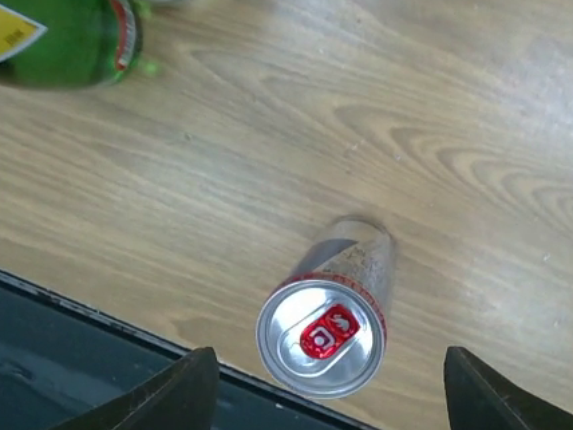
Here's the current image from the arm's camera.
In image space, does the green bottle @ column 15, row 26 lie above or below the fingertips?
above

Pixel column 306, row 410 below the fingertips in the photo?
yes

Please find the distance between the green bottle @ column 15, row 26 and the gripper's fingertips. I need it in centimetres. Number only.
19.1

